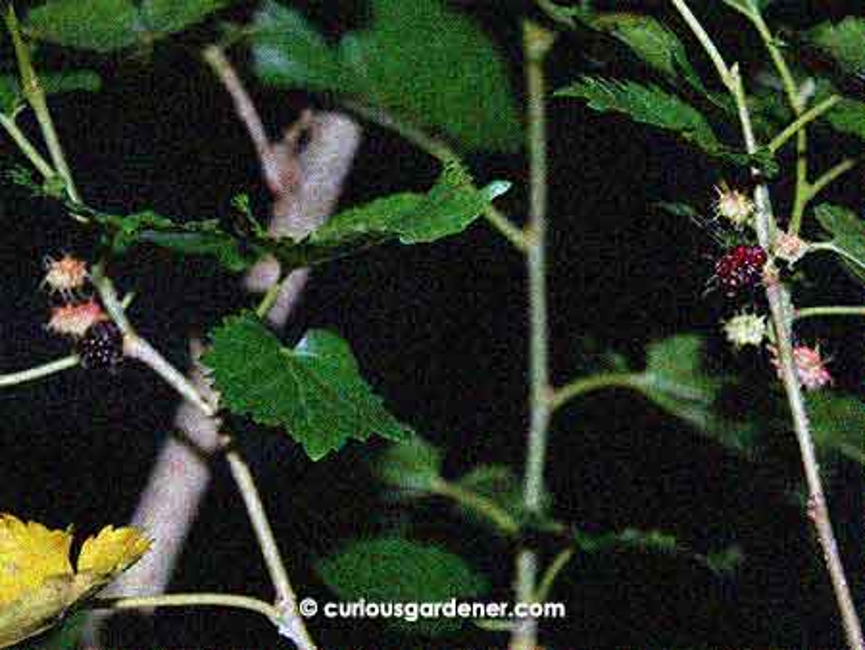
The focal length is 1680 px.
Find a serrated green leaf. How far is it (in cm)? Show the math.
Pixel: (395, 220)
Endpoints: (273, 254), (508, 185)
Apparent size = √((508 − 273)² + (254 − 185)²) = 245 px
True size ≈ 6.4 cm
Depth = focal length × true size ÷ apparent size = 1680 × 6.4 ÷ 245 = 43.9 cm
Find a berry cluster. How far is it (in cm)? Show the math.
Pixel: (750, 275)
Endpoints: (721, 183), (806, 389)
Apparent size = √((806 − 721)² + (389 − 183)²) = 223 px
True size ≈ 6.1 cm
Depth = focal length × true size ÷ apparent size = 1680 × 6.1 ÷ 223 = 46.0 cm
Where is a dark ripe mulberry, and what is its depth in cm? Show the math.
Pixel: (741, 268)
Endpoints: (719, 283), (764, 250)
Apparent size = √((764 − 719)² + (283 − 250)²) = 56 px
True size ≈ 1.5 cm
Depth = focal length × true size ÷ apparent size = 1680 × 1.5 ÷ 56 = 45.0 cm
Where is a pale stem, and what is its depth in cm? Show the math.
Pixel: (191, 602)
Endpoints: (89, 602), (281, 614)
Apparent size = √((281 − 89)² + (614 − 602)²) = 192 px
True size ≈ 5.1 cm
Depth = focal length × true size ÷ apparent size = 1680 × 5.1 ÷ 192 = 44.6 cm
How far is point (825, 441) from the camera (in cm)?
58.9
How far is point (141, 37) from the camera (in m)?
0.512
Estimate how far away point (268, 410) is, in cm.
43.7
